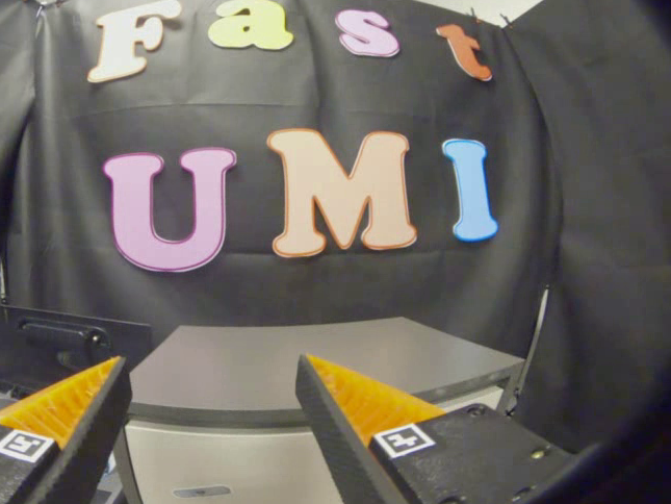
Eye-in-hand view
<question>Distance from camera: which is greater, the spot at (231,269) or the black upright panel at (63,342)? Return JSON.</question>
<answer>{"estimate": "spot at (231,269)"}</answer>
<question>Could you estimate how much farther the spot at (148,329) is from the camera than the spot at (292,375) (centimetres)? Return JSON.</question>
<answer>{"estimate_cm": 15.3}</answer>
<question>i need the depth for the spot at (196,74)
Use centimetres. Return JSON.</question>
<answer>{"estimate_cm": 66.0}</answer>
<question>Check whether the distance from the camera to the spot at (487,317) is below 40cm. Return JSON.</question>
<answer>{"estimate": false}</answer>
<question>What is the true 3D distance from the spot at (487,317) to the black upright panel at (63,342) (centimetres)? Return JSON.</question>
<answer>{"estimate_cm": 93.1}</answer>
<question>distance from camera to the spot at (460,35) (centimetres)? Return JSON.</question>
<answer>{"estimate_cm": 89.5}</answer>
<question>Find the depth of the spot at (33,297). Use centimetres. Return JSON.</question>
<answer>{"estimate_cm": 53.2}</answer>
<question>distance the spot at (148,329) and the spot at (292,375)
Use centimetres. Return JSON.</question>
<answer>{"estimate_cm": 29.2}</answer>
